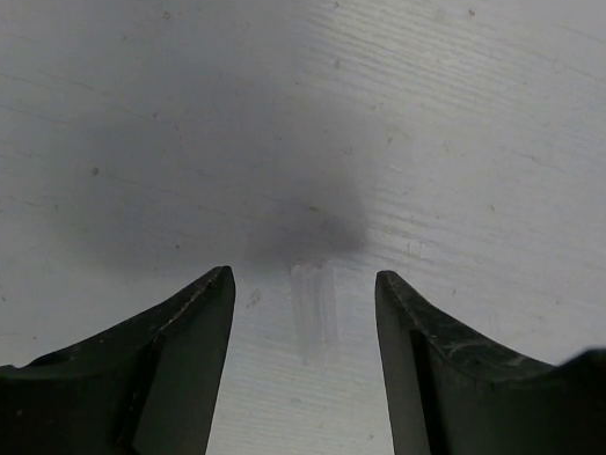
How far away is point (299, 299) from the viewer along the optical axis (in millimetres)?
173

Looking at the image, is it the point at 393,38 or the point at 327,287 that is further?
the point at 327,287

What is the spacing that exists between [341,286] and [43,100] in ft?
0.381

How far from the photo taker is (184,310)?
10.4cm

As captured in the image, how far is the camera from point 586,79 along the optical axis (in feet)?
0.478

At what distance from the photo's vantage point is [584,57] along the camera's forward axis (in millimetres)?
143

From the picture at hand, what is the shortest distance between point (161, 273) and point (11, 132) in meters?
0.065

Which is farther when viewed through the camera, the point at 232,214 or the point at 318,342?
the point at 318,342

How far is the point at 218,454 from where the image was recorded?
0.203 m

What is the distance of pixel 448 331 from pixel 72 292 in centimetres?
13.7

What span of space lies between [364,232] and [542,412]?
12.1 centimetres

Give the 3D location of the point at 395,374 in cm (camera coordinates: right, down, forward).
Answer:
(2.2, 3.5, 10.6)

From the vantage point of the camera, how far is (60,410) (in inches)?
2.06

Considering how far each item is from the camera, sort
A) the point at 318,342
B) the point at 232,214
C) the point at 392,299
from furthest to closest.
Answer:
1. the point at 318,342
2. the point at 232,214
3. the point at 392,299

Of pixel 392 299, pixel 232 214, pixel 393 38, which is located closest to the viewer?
pixel 392 299

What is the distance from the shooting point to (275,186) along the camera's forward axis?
155 millimetres

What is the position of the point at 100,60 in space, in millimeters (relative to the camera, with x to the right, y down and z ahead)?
(-60, -50, 137)

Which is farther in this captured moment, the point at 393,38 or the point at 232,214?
the point at 232,214

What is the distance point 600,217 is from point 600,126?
1.39 inches

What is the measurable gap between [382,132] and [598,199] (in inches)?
3.42

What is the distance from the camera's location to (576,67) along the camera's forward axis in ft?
0.472

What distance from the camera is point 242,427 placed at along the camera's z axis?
0.648 ft

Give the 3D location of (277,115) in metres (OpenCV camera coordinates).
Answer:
(-0.008, -0.036, 0.146)
